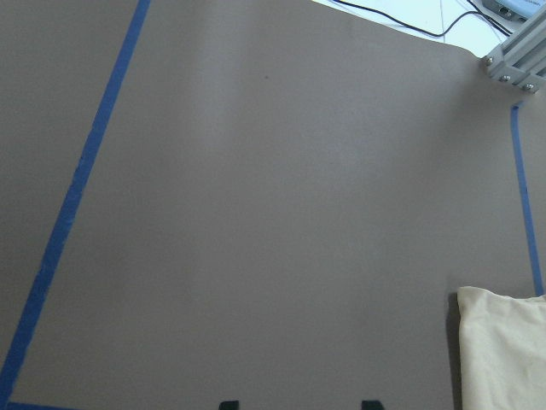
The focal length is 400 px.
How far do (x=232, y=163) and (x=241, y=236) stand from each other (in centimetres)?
6.0

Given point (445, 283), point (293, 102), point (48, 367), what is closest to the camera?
point (48, 367)

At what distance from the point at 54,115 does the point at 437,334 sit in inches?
13.13

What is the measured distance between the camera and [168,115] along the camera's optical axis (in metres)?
0.314

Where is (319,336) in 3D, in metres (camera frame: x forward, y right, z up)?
(0.285, 0.033, -0.093)

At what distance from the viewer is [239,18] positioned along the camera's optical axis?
1.222 feet

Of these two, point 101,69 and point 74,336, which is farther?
point 101,69

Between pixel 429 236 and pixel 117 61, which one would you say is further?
pixel 429 236

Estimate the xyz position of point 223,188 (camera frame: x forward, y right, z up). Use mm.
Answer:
(305, -39, 15)

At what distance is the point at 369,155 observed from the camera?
35.8 cm

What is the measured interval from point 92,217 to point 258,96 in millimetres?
168

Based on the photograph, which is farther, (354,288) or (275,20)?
(275,20)

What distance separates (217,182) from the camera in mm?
306

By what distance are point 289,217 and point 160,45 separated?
182 millimetres

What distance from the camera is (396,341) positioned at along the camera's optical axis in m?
0.300

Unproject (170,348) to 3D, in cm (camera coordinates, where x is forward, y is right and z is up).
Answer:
(25.4, -6.6, -9.1)

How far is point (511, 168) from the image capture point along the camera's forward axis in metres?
0.404

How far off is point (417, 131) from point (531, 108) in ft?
0.558

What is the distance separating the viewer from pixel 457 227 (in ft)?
1.171

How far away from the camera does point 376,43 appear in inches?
16.32

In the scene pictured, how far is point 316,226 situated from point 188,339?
0.128m

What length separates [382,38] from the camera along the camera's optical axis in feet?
1.378

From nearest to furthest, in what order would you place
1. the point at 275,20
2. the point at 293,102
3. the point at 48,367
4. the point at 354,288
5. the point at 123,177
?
1. the point at 48,367
2. the point at 123,177
3. the point at 354,288
4. the point at 293,102
5. the point at 275,20
